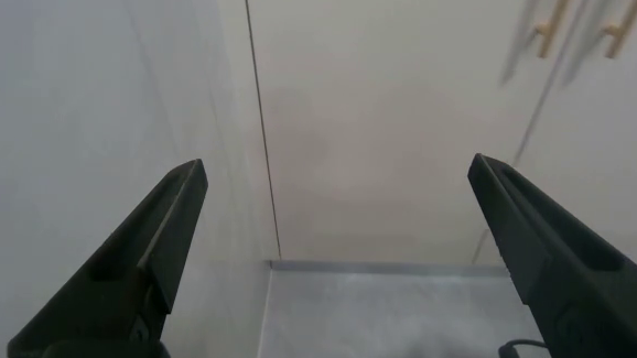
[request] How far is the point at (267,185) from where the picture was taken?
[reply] 60.9 cm
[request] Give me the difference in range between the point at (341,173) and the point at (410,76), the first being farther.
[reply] 10.6 cm
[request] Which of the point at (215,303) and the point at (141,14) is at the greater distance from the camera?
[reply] The point at (215,303)
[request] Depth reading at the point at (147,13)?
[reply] 25.7 cm
